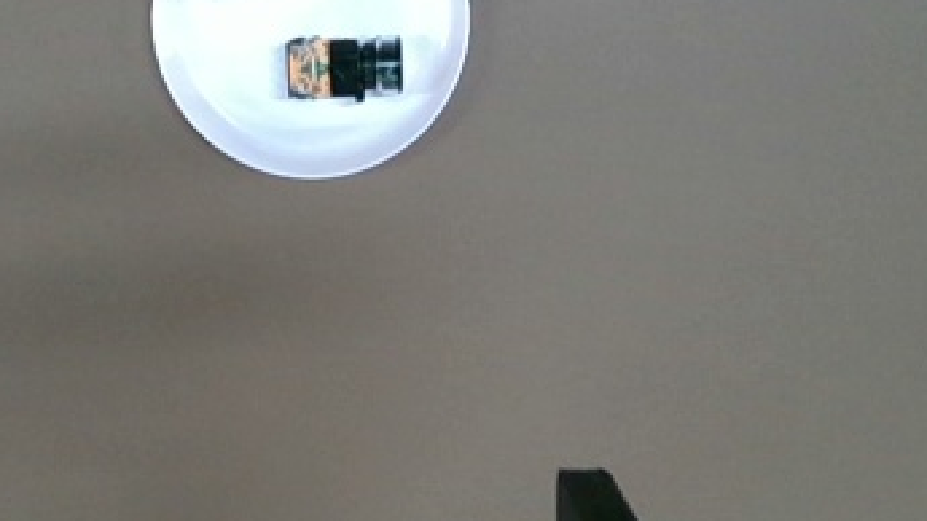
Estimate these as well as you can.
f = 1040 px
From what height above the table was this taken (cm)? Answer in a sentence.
The camera is at 62.2 cm.
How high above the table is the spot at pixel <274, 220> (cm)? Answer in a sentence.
It's 0.0 cm up.
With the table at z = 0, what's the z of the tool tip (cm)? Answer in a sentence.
The drop is 46.8 cm.
